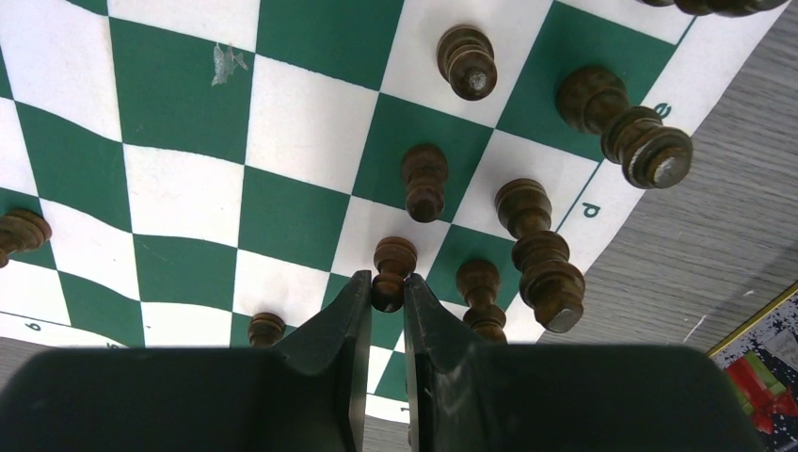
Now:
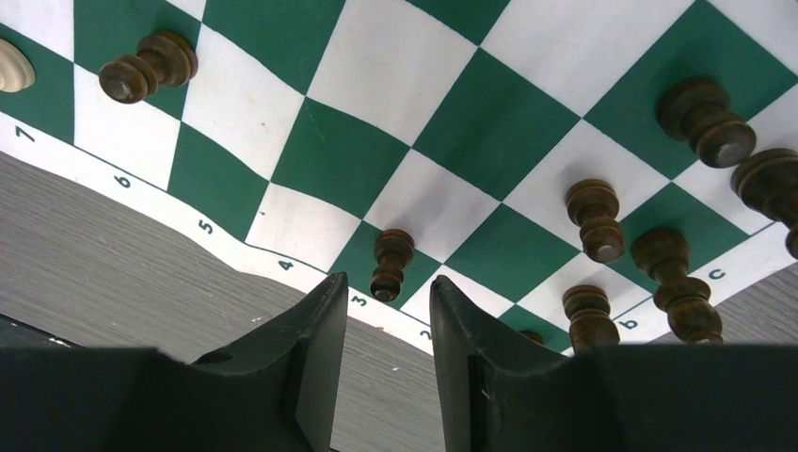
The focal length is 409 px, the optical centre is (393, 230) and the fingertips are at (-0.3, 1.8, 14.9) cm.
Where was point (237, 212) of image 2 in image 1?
[129, 330]
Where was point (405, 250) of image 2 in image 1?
[269, 330]
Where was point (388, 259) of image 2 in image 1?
[256, 341]
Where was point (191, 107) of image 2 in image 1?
[60, 258]
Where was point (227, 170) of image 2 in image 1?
[107, 300]
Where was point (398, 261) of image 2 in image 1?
[266, 341]
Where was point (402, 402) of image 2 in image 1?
out of view
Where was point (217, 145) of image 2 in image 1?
[92, 282]
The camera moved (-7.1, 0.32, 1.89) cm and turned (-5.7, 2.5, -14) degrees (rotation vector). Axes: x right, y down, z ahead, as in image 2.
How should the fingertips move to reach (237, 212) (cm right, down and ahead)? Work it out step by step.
Same point in image 1: (129, 330)
Lens distortion: small
Without the rotation = (129, 330) rotated by (5.7, -2.5, 14) degrees = (94, 221)
Disparity in x = 94 - 237 = -143 px
Pixels from centre = 94 - 393 = -299 px
Depth = (focal length · move right - pixels from centre · move ahead) / disparity = (409 · (-7.1) - (-299) · 1.89) / (-143) = (-2903.9 - (-565.11)) / (-143) = -2338.79 / (-143) = 16.4 cm
Right of the camera = (x - centre x) · depth / focal length = (237 - 393) · 16.4 / 409 = -6.3 cm
Down from the camera = (y - centre y) · depth / focal length = (212 - 230) · 16.4 / 409 = -0.7 cm
From the fingertips = (right, down, depth) - fingertips = (-6.3, -0.7, 16.4) - (-0.3, 1.8, 14.9) = (-6.0, -2.5, 1.5) cm
Would closing now pinch that exact spot? no
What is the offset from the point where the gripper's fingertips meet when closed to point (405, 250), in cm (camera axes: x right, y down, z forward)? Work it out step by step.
Same point in image 1: (269, 330)
Lens distortion: small
Without the rotation = (269, 330) rotated by (5.7, -2.5, 14) degrees = (236, 254)
Disparity in x = 236 - 405 = -169 px
Pixels from centre = 236 - 393 = -157 px
Depth = (focal length · move right - pixels from centre · move ahead) / disparity = (409 · (-7.1) - (-157) · 1.89) / (-169) = (-2903.9 - (-296.73)) / (-169) = -2607.17 / (-169) = 15.4 cm
Right of the camera = (x - centre x) · depth / focal length = (405 - 393) · 15.4 / 409 = 0.5 cm
Down from the camera = (y - centre y) · depth / focal length = (250 - 230) · 15.4 / 409 = 0.8 cm
From the fingertips = (right, down, depth) - fingertips = (0.5, 0.8, 15.4) - (-0.3, 1.8, 14.9) = (0.8, -1.0, 0.5) cm
Would closing now pinch that exact spot? maybe
